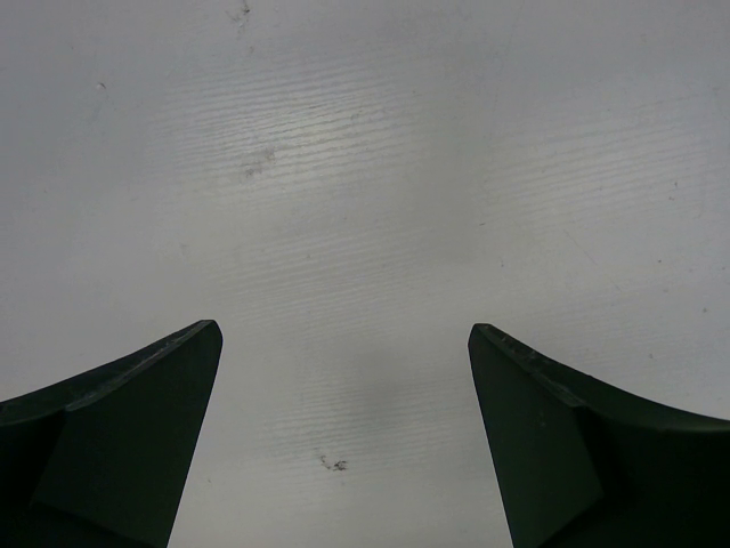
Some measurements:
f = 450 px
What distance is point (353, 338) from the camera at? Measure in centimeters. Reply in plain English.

About 26.8 centimetres.

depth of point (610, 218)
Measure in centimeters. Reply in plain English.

Point (610, 218) sits about 25.1 centimetres away.

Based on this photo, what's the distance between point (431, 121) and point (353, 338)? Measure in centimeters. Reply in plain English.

13.3 centimetres

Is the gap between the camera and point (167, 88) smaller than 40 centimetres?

Yes.

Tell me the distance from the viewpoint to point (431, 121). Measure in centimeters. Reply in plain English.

Point (431, 121) sits about 25.2 centimetres away.

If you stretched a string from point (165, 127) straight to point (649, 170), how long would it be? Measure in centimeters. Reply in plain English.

approx 27.9 centimetres

